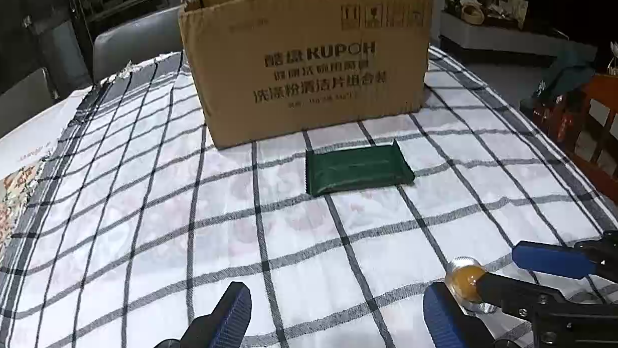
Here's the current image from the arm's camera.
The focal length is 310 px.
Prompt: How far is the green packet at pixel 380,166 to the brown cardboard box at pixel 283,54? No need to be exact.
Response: 131 millimeters

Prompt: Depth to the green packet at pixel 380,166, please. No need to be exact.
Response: 264 millimeters

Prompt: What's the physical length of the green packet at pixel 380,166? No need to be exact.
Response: 89 millimeters

